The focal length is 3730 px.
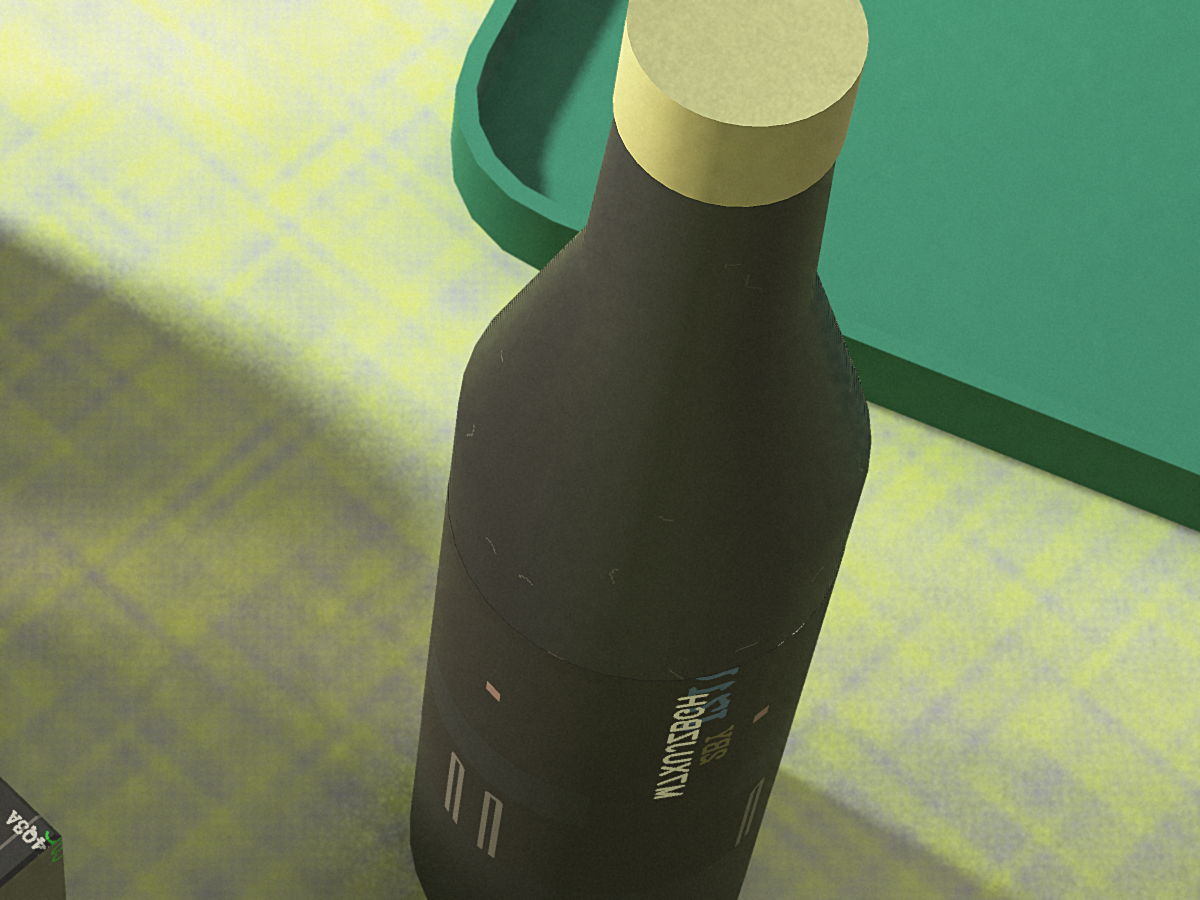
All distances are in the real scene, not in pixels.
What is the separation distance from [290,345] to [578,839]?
0.149 metres

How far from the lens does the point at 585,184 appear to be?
2.374 feet

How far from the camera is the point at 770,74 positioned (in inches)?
17.92

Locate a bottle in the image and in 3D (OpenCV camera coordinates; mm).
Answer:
[651,485], at (7, 5, 509)

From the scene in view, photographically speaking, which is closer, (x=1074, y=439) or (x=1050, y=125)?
(x=1074, y=439)

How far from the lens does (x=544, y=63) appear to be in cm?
73.8

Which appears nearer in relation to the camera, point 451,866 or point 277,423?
point 451,866

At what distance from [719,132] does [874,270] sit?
0.270 metres

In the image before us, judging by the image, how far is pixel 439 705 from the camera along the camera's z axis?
0.592 meters

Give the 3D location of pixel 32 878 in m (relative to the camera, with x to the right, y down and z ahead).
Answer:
(-0.088, 0.067, 0.580)

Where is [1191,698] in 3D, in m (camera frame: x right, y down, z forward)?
(0.108, 0.045, 0.681)

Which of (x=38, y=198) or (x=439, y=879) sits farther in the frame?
(x=38, y=198)

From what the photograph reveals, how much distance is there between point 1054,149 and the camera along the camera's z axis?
73.9cm

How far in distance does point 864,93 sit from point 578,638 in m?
0.235

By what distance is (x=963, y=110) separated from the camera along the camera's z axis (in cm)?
74.2

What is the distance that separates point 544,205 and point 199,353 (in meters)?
0.070

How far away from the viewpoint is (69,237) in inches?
27.94

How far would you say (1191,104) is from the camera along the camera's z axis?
29.44 inches
